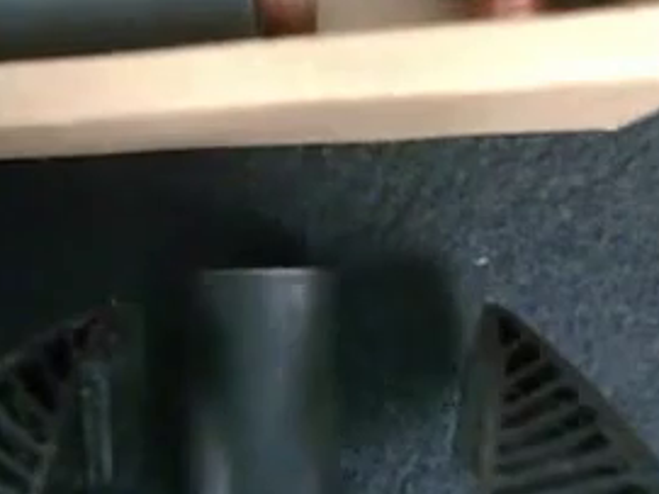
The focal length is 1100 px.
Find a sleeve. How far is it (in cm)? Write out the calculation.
Position in the image: (263, 427)
Endpoints: (188, 429), (336, 429)
Apparent size = 336 − 188 = 148 px
Actual size ≈ 1.8 cm
Distance = focal length × actual size ÷ apparent size = 1100 × 1.8 ÷ 148 = 13.4 cm
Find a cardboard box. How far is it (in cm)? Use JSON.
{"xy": [139, 105], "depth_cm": 10.1}
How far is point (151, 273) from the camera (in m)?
0.15
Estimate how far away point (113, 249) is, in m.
0.15
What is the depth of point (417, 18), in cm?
14.3
